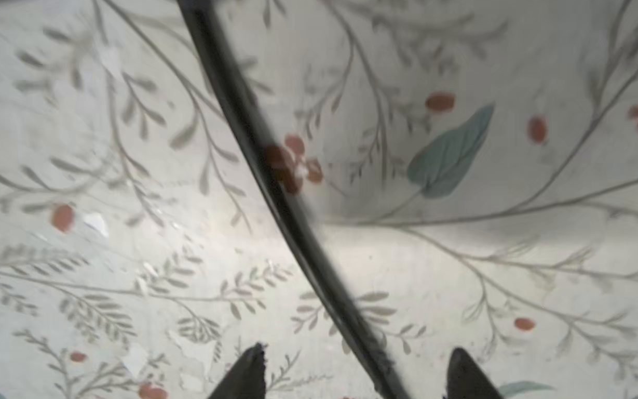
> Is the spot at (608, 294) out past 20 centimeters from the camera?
No.
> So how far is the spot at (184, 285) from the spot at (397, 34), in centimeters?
Approximately 11.0 centimeters.
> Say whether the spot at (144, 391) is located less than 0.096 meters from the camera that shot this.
No.
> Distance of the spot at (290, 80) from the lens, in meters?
About 0.101 meters.
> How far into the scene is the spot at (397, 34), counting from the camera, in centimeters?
About 9.2 centimeters.
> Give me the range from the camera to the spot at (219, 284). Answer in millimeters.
The spot at (219, 284) sits about 135 millimeters away.
